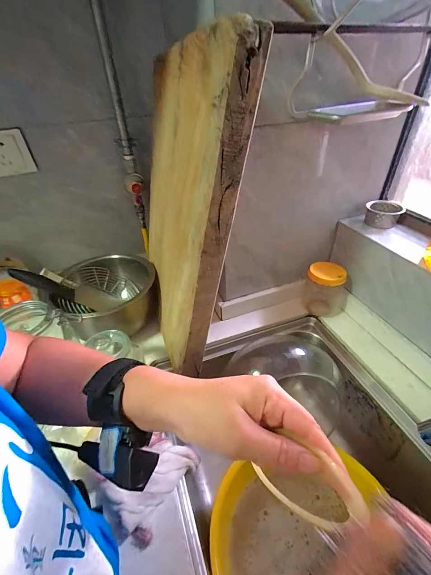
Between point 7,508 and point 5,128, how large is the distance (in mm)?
699

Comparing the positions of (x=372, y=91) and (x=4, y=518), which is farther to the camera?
(x=372, y=91)

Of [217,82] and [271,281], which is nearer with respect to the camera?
[217,82]

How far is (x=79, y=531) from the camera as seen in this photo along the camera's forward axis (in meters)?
0.204

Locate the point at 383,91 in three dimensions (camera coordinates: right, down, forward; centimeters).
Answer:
(25.4, -29.6, 41.2)

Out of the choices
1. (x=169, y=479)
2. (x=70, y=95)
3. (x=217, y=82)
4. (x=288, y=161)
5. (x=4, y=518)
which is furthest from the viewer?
(x=70, y=95)

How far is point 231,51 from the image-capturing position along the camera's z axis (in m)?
0.257

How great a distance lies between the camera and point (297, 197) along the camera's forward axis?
601mm

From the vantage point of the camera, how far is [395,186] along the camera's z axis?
62.2 cm

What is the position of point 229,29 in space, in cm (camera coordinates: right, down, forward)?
(1.3, -24.3, 25.7)

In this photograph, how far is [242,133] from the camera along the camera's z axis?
0.296 m

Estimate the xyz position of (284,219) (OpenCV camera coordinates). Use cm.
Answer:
(15.8, -15.7, 62.7)

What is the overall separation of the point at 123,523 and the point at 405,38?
0.837m

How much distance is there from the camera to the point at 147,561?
0.345m

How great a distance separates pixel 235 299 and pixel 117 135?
0.486 meters

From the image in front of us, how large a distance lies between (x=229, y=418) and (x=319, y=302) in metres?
0.597

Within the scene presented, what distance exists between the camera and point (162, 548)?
1.160 feet

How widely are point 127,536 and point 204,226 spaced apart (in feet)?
1.381

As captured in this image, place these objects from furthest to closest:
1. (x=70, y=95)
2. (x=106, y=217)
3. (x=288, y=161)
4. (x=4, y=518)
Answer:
(x=106, y=217), (x=70, y=95), (x=288, y=161), (x=4, y=518)

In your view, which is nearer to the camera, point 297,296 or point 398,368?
point 398,368

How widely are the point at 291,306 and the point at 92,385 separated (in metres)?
0.579

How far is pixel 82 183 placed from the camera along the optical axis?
69.9 centimetres

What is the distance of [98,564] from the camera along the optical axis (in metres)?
0.211
